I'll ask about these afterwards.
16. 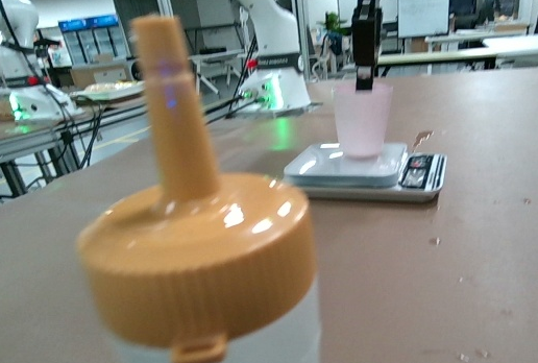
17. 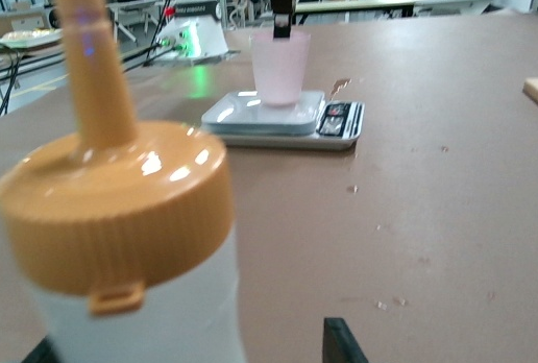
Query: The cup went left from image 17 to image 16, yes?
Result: No.
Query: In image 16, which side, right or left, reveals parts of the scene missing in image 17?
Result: Left.
